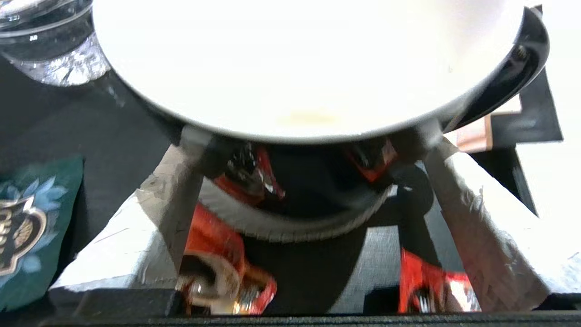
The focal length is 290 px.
- Is the spot at pixel (89, 43) at a shallower depth than the spot at pixel (194, 276)? Yes or no?
= no
- What is the distance between the camera and the spot at pixel (329, 245)? Use cm. Digits only.
= 13.8
- need distance the spot at pixel (194, 276) to the spot at pixel (423, 258)
Use cm. Digits only.
= 10.2
- What's the depth to the spot at pixel (423, 258)? Use cm. Digits only.
= 13.3
